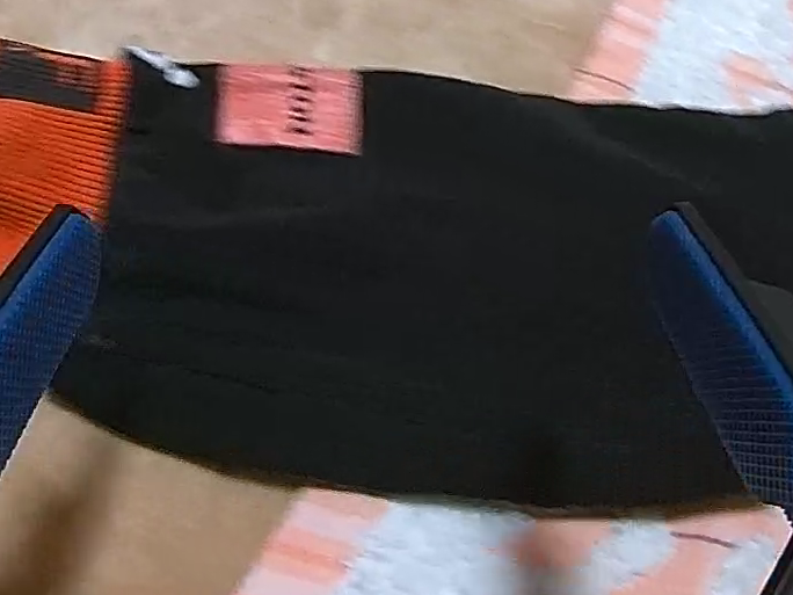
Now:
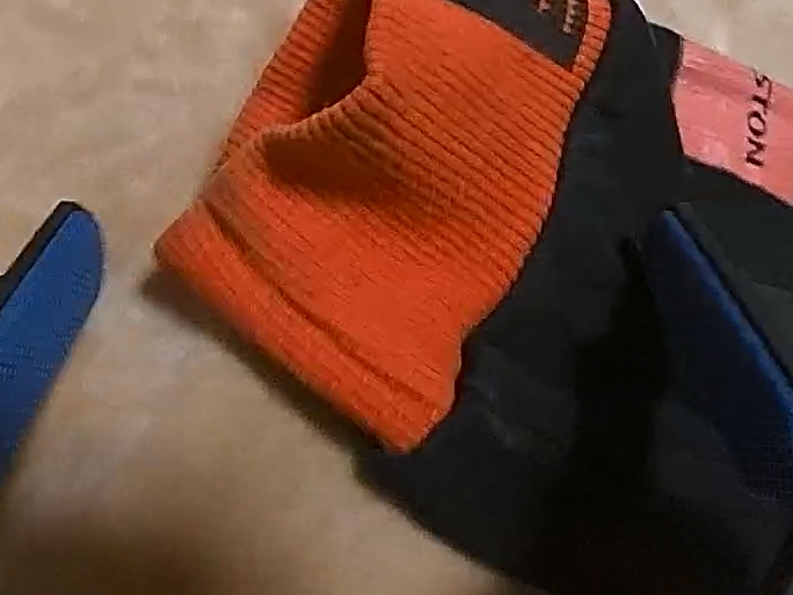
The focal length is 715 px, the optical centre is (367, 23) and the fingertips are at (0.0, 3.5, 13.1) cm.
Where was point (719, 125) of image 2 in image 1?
[264, 114]
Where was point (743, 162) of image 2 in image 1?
[290, 134]
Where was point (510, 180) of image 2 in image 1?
[63, 188]
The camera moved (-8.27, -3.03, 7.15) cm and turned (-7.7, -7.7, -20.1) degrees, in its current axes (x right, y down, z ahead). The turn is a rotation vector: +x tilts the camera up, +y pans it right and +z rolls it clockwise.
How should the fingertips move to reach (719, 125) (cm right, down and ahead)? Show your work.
In image 1: (264, 114)
Lens distortion: too large to triangulate
Depth ≈ 14.2 cm
Right of the camera ≈ 7.7 cm
Down from the camera ≈ 2.2 cm
From the fingertips = (right, down, depth) - fingertips = (7.7, 2.2, 14.2) - (0.0, 3.5, 13.1) = (7.7, -1.3, 1.1) cm
Between the fingers? no
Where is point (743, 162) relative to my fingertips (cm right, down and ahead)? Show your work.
In image 1: (290, 134)
Lens distortion: too large to triangulate
Depth ≈ 13.9 cm
Right of the camera ≈ 8.3 cm
Down from the camera ≈ 3.1 cm
From the fingertips = (right, down, depth) - fingertips = (8.3, 3.1, 13.9) - (0.0, 3.5, 13.1) = (8.3, -0.4, 0.8) cm
Between the fingers? no
